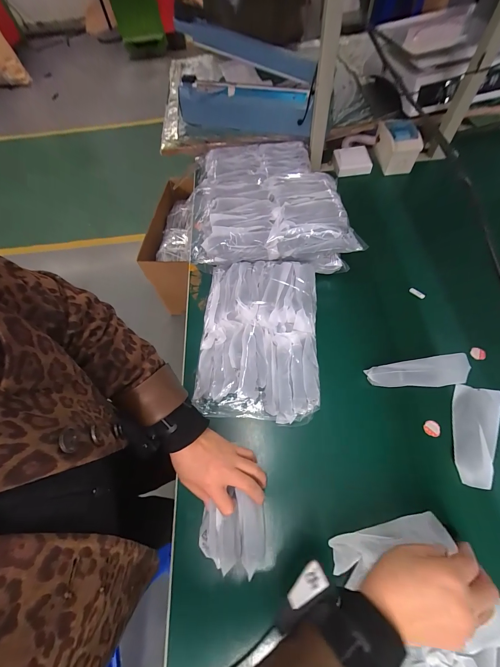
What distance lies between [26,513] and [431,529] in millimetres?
449

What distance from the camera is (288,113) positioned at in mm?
687

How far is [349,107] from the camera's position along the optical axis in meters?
0.750

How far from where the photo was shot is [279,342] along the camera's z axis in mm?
494

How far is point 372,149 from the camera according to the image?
74.7cm

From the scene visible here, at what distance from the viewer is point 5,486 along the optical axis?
16.3cm

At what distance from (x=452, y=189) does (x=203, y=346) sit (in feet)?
2.229

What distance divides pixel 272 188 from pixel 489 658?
0.711 metres

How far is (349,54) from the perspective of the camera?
85.4cm

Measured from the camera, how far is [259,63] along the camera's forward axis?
0.655 metres

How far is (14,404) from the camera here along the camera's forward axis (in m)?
0.186

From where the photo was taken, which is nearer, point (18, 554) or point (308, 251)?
point (18, 554)

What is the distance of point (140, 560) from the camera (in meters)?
0.280

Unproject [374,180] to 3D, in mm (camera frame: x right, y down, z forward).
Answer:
(326, -400, 717)

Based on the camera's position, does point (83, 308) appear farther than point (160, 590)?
No

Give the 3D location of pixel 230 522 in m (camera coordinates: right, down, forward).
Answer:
(-0.027, 0.260, 0.377)

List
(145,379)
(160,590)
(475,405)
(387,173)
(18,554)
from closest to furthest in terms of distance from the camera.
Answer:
(18,554) < (145,379) < (475,405) < (387,173) < (160,590)

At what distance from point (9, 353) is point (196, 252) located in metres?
0.404

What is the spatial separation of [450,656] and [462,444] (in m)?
0.239

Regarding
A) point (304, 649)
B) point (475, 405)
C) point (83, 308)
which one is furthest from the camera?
point (475, 405)

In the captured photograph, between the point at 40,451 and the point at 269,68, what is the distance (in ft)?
2.855

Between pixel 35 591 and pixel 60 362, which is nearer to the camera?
pixel 35 591

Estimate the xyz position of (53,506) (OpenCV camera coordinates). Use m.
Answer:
(-0.137, 0.121, 0.191)
